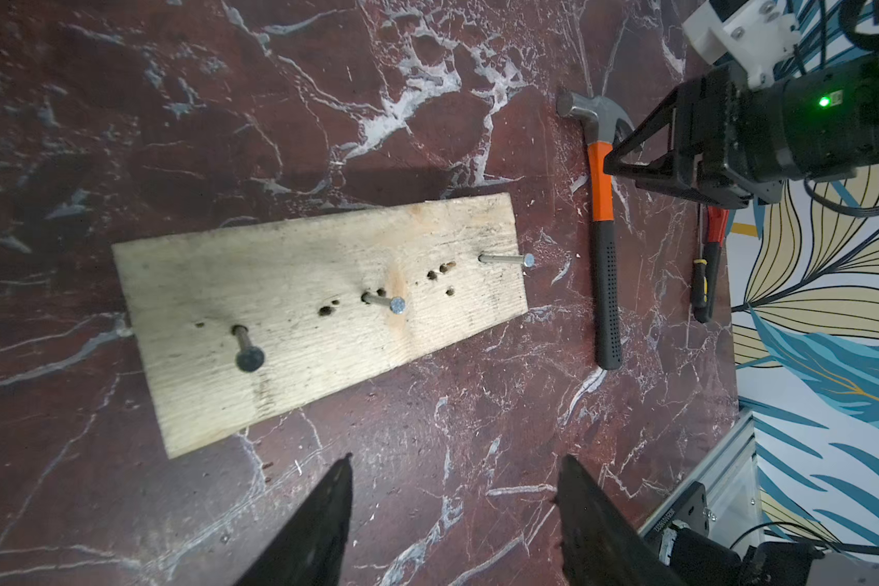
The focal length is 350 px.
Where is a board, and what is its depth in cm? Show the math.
Pixel: (308, 314)
Opposite edges: (140, 352), (518, 251)
Apparent size = sqrt((518 - 140)^2 + (352 - 251)^2) = 391 px
True size ≈ 19.7 cm
Distance from the camera = focal length * true size / apparent size = 350 * 19.7 / 391 = 17.6 cm
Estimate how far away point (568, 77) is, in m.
0.336
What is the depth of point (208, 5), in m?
0.176
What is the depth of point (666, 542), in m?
0.396
